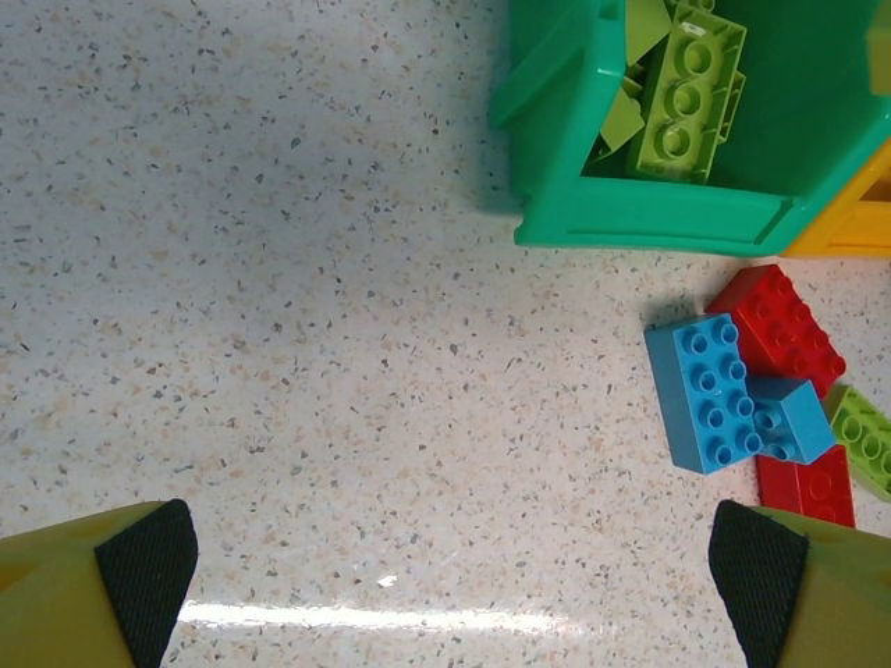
Give me the in-plane correction for aiming the gripper at the green container at pixel (809, 121). Measure in centimetres. Reply in plain English. -> To center the green container at pixel (809, 121) on the tool axis, the gripper moves 13.4 cm right and 5.2 cm up.
How much further along its pointing direction must the tool tip go to reach the level of the blue brick at pixel (706, 404), in centimetres? Reply in plain English. -> The remaining forward travel before the fingers are even with the blue brick at pixel (706, 404) is 12.4 cm.
How much more forward travel do the fingers need to be level with the green container at pixel (809, 121), in centimetres? Reply in plain English. -> Depth-wise, along the approach, the green container at pixel (809, 121) lies in front of the fingers by 15.2 cm.
Relative to my gripper, is the blue brick at pixel (706, 404) on the left or the right? Reply in plain English. -> To grasp the blue brick at pixel (706, 404), the jaws have to slide right.
